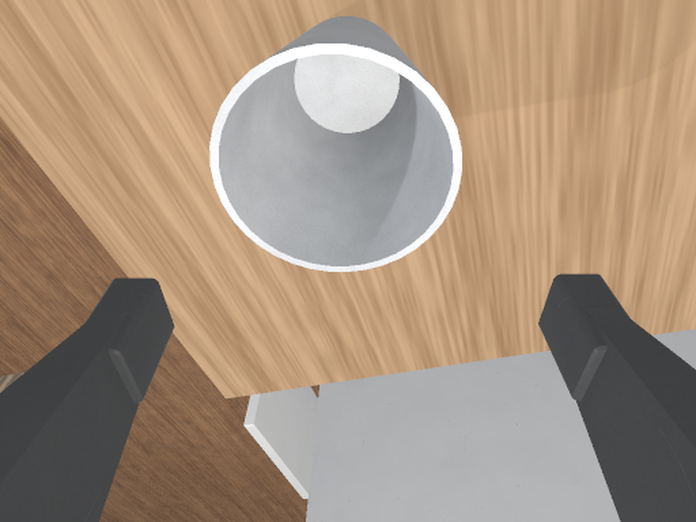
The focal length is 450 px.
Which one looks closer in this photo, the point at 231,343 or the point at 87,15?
the point at 87,15

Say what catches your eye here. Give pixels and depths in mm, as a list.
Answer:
- cup (336, 151): 236 mm

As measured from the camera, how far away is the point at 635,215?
28.1 centimetres

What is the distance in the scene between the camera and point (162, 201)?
0.288 meters

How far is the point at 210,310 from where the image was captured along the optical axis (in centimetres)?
35.1

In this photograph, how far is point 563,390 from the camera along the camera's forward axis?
23.96 inches

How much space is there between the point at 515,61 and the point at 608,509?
1.640 feet

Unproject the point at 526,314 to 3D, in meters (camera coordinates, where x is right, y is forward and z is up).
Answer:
(0.136, 0.341, -0.041)

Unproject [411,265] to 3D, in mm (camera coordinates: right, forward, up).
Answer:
(44, 314, -3)

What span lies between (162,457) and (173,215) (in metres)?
2.313

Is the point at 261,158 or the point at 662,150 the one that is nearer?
the point at 261,158

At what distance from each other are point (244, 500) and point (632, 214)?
2721 mm

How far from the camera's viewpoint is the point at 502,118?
0.245 meters

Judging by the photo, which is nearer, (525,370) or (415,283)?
(415,283)

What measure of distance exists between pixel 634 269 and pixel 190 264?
0.310 metres

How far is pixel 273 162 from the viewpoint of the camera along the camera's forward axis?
200 mm

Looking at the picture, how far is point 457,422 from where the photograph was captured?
24.35 inches

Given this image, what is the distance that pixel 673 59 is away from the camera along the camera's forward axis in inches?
8.78
